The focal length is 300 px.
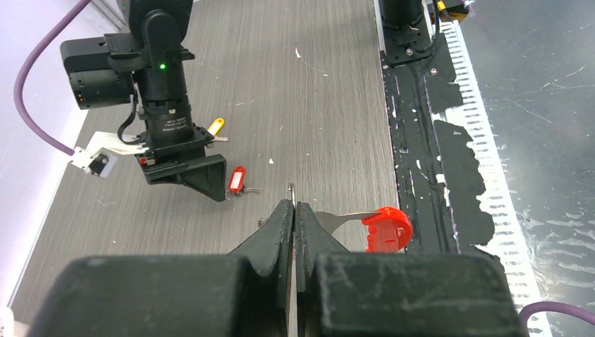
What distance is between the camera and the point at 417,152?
423mm

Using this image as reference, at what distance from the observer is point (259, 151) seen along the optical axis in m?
0.518

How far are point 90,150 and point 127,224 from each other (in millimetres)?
244

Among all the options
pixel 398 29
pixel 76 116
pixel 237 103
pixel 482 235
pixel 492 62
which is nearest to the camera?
pixel 482 235

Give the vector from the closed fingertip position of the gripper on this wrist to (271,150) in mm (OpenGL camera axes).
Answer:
(-41, 51, -361)

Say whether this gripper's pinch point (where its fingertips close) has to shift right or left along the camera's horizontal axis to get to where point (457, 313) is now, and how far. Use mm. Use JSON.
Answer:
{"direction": "right", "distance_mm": 19}

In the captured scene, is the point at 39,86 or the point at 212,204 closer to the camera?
the point at 212,204

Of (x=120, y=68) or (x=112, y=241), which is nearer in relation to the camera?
(x=120, y=68)

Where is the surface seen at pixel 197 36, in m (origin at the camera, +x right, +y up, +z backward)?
(-0.240, 0.321, -0.726)

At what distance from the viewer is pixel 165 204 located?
53.7cm

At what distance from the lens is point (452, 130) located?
1.367 feet

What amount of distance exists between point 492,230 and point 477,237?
0.019 metres

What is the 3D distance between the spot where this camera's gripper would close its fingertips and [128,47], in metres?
0.275

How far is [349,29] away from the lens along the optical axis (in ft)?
1.868

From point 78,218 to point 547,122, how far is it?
0.799m

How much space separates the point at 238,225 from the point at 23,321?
1.436ft

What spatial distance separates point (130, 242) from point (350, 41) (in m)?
0.534

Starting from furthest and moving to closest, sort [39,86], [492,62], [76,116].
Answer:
1. [76,116]
2. [39,86]
3. [492,62]

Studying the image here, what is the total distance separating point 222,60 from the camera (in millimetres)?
658

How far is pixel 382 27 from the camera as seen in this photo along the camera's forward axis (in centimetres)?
52.9

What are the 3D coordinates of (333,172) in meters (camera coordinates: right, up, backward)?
(0.054, -0.003, -0.455)

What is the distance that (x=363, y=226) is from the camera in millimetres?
406

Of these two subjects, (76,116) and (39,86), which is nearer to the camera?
(39,86)

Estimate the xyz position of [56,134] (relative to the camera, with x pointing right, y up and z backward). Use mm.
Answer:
(-561, 84, -699)

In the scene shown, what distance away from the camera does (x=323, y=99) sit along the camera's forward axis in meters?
0.519

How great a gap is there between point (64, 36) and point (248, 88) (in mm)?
543

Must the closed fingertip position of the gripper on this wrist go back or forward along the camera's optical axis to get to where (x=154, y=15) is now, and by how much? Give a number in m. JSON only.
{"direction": "forward", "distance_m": 0.135}
